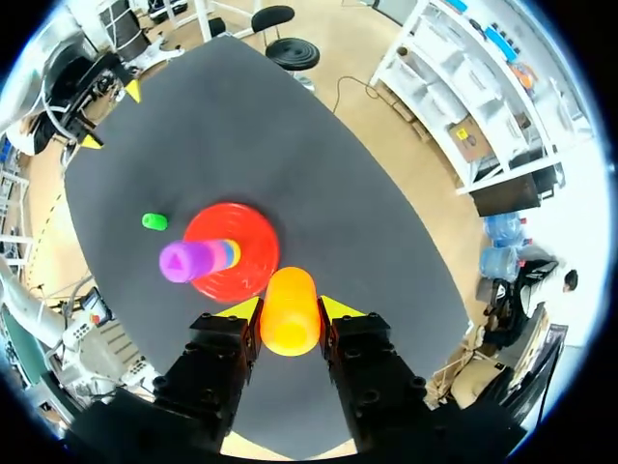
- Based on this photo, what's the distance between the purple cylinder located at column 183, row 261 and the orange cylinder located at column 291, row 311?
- 95 millimeters.
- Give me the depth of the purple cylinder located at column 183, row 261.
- 135 millimeters.
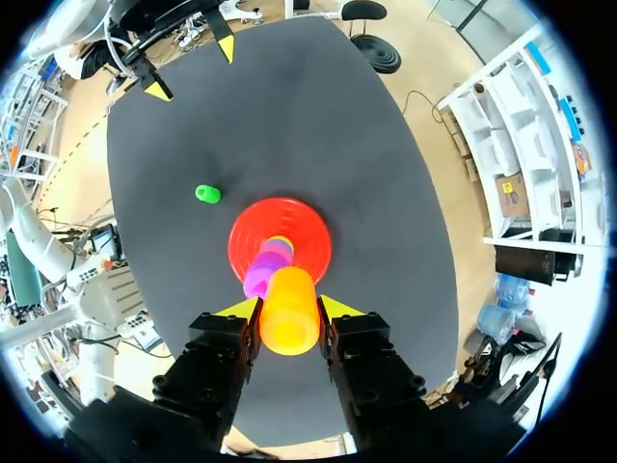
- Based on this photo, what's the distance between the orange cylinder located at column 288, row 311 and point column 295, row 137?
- 318 millimeters.
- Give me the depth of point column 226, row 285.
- 341 millimeters.
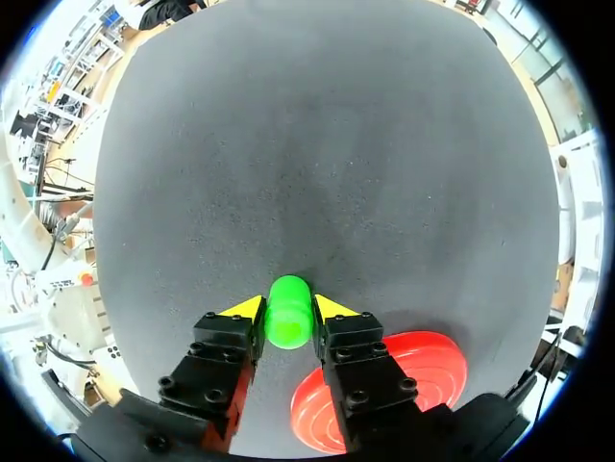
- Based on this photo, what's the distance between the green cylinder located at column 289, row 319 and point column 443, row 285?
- 115 millimeters.
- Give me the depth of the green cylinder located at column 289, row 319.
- 86 millimeters.
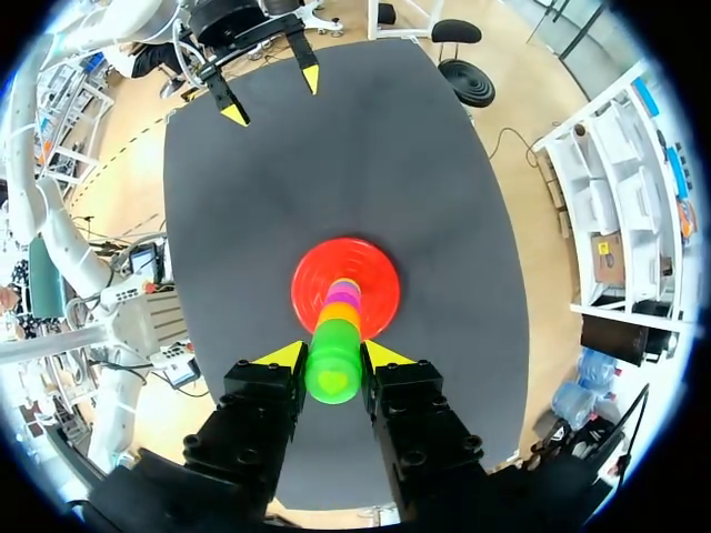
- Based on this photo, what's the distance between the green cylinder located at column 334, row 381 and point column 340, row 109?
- 448 millimeters.
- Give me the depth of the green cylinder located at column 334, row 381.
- 89 millimeters.
